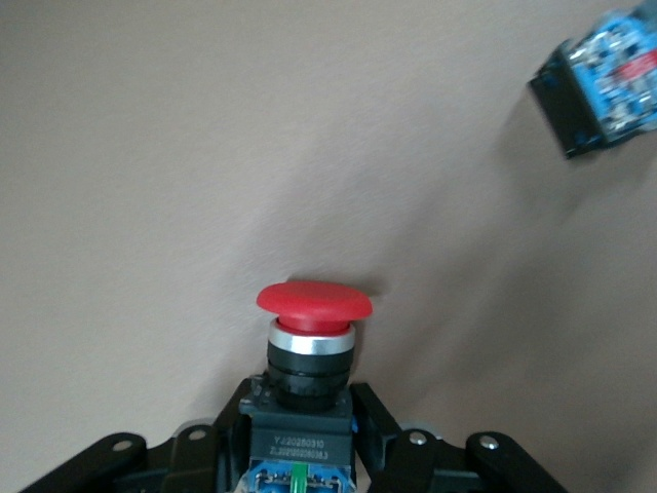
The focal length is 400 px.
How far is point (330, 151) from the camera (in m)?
0.154
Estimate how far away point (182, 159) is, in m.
0.160
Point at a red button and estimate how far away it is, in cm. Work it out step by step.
Pixel: (311, 307)
Edges: (257, 304), (371, 312)
Span in pixels = √((371 - 257)² + (312 - 304)²) = 114 px
Real span ≈ 3.8 cm
Depth = focal length × real span / span in pixels = 400 × 3.8 / 114 = 13.3 cm
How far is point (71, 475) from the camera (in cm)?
9.7
